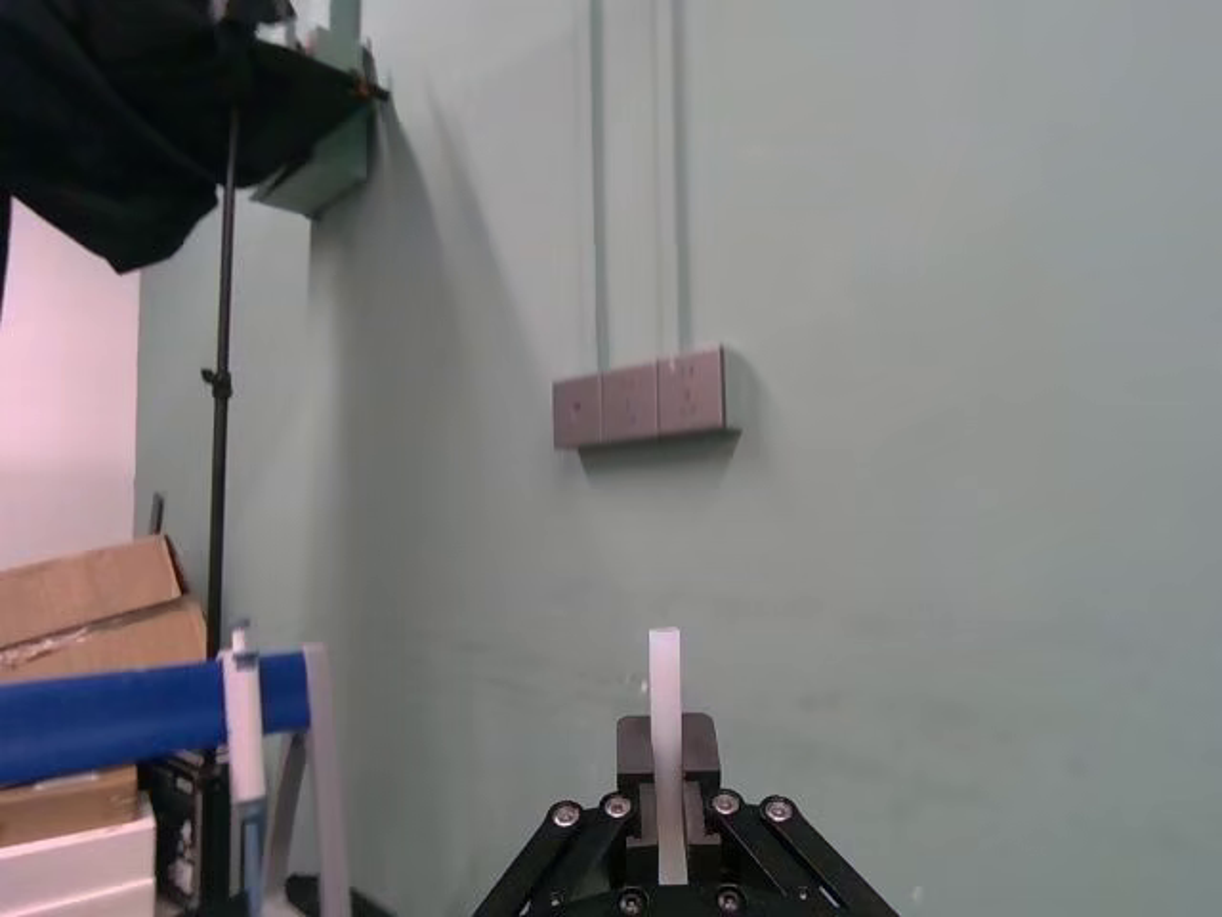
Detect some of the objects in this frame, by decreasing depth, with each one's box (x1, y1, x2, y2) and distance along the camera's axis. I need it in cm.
cardboard box: [0, 535, 206, 846]; 160.6 cm
black light stand: [199, 107, 241, 906]; 135.7 cm
black cloth: [0, 0, 367, 292]; 103.8 cm
wall power socket: [554, 346, 745, 449]; 80.0 cm
blue roll: [0, 651, 309, 785]; 53.8 cm

